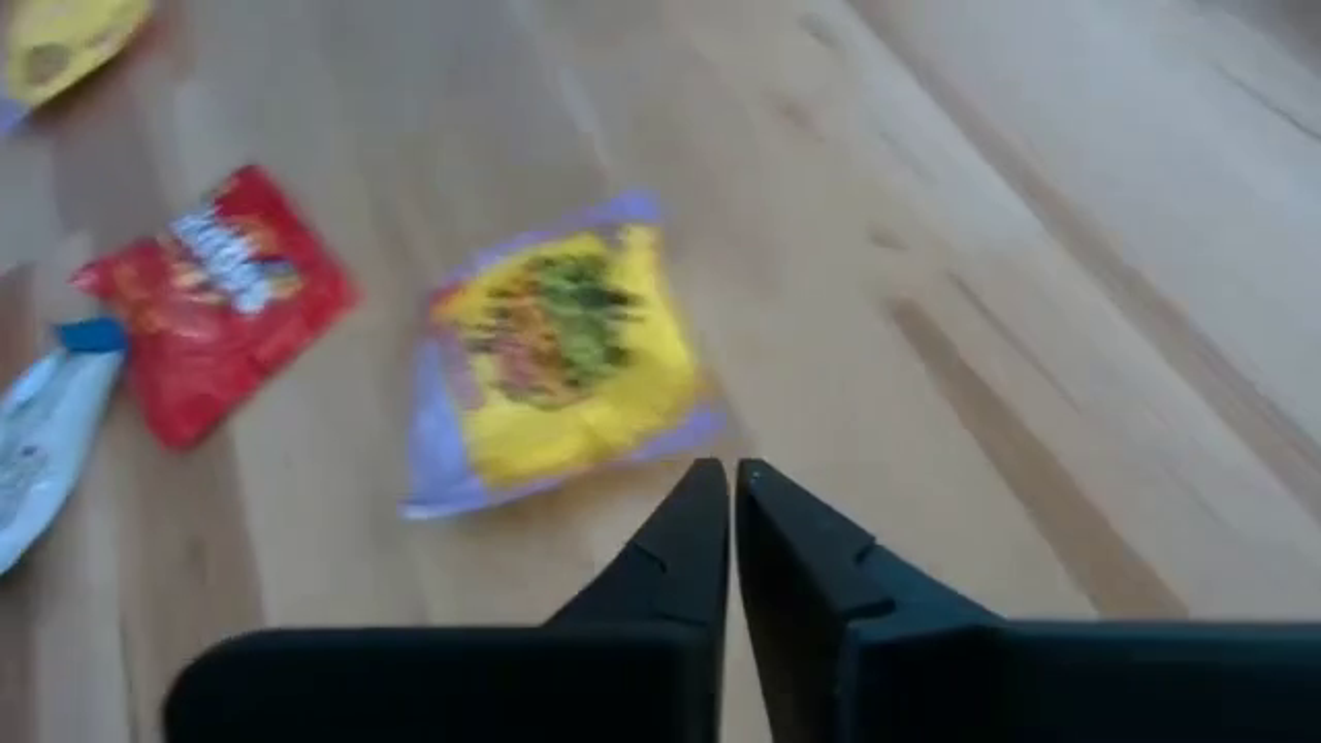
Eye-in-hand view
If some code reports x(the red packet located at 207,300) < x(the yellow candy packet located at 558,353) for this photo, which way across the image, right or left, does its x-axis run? right
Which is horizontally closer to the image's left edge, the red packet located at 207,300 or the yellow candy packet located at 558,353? the red packet
